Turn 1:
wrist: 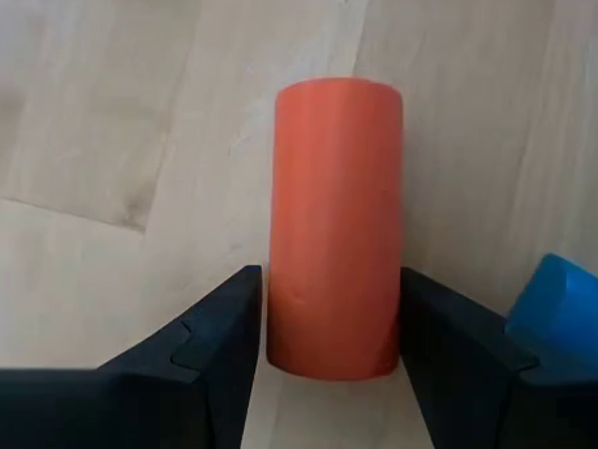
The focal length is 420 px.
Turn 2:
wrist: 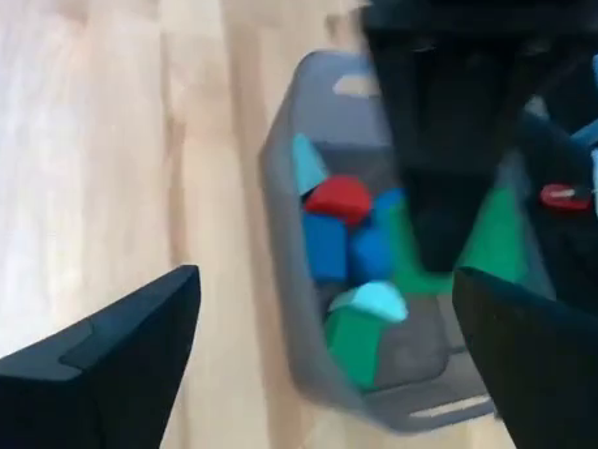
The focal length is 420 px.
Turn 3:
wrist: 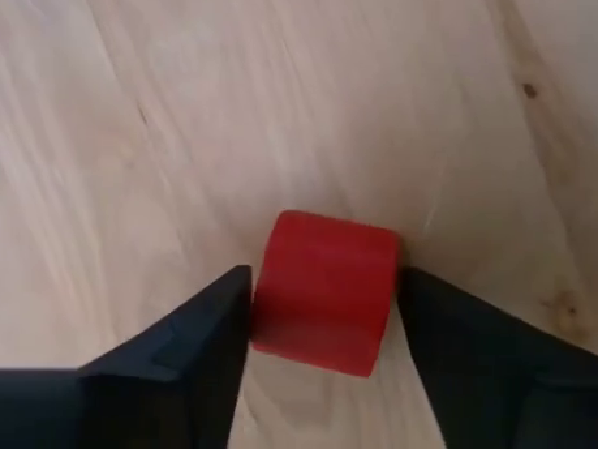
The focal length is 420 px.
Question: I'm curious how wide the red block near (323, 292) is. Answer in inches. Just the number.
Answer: 1.1

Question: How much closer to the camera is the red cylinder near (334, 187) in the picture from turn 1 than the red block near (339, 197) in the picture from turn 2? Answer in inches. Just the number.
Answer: 7.2

